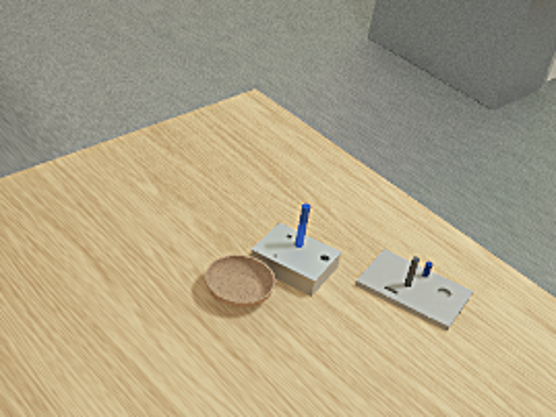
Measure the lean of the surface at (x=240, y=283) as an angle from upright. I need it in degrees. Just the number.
88

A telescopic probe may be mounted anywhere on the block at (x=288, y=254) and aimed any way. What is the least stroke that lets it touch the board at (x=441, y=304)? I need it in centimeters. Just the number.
4

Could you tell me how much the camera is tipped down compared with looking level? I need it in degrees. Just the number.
38

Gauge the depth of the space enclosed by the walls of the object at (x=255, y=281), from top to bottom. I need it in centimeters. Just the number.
2

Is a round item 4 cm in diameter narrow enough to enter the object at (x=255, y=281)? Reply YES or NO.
YES

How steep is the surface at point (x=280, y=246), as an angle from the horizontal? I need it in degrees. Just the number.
1

